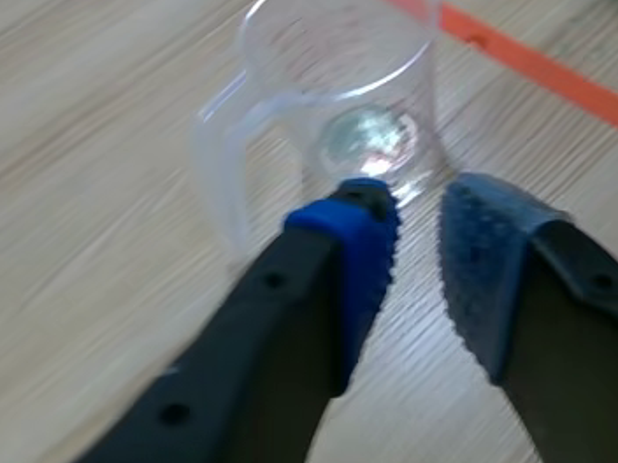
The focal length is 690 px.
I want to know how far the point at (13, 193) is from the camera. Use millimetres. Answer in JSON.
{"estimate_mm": 423}

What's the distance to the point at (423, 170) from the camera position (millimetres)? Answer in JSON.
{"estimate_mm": 359}

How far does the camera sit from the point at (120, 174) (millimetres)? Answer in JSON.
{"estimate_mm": 411}

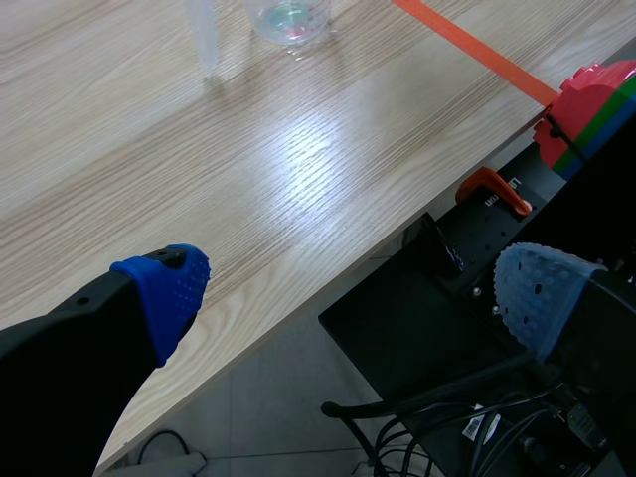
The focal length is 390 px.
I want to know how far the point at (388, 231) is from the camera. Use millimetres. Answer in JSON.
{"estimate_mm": 278}

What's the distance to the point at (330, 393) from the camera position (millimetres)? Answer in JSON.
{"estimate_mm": 924}

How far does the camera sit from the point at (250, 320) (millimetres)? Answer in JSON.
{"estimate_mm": 257}

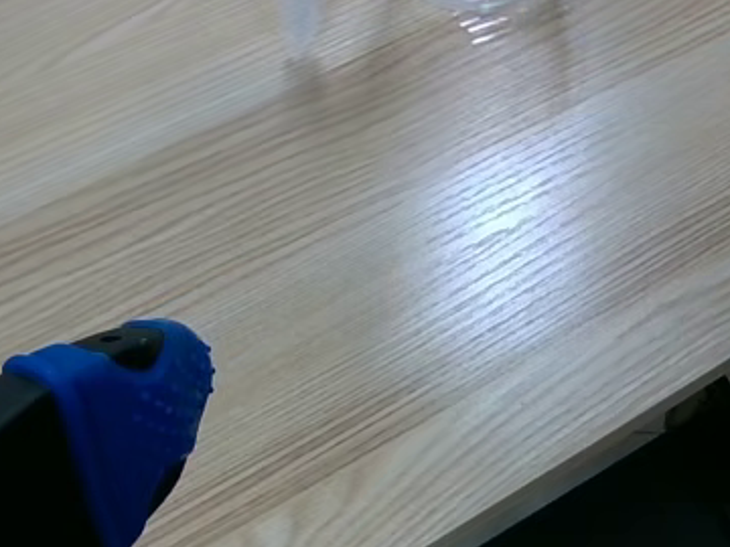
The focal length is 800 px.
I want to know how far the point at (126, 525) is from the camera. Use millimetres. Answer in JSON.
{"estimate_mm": 97}

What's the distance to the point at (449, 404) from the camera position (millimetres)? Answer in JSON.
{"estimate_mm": 271}

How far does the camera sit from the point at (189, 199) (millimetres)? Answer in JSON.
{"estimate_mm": 335}

